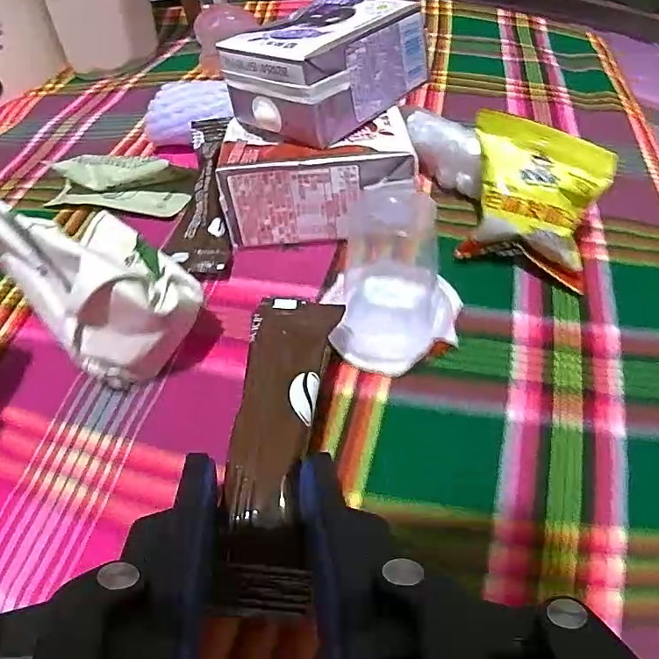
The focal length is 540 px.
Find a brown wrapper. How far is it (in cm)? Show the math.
Location: (288, 354)
Opposite edges: (234, 425), (310, 437)
Apparent span = sqrt((310 - 234)^2 + (437 - 425)^2) = 77 px
Real span ≈ 1.8 cm
Depth = focal length * real span / apparent span = 540 * 1.8 / 77 = 12.6 cm
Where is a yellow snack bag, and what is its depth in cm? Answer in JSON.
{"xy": [541, 176], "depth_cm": 15.9}
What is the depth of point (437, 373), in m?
0.158
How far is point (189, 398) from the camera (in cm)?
16.6
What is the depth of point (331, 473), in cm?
10.8
